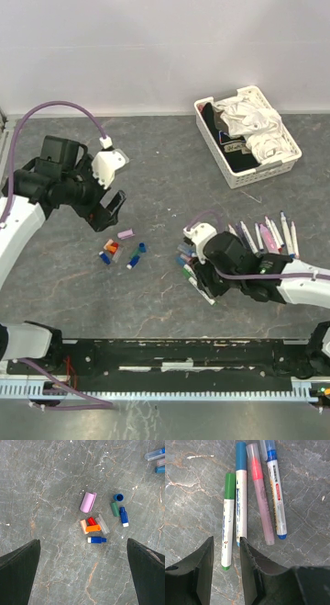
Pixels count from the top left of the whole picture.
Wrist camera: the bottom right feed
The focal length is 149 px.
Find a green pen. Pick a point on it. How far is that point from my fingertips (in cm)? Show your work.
Where the fingertips would meet: at (226, 539), depth ≈ 15.0 cm
Green pen: at (228, 509), depth ≈ 17.9 cm
Forward = object depth − fingertip depth = 17.9 − 15.0 = 2.9 cm
Right of the fingertips ≈ 0.2 cm
Down from the fingertips ≈ -3.4 cm
Straight-line distance = √(forward² + right² + down²) = √(2.9² + 0.2² + (-3.4)²) = 4.5 cm
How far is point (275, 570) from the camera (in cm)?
7.0
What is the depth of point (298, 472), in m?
0.172
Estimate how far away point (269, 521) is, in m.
0.176
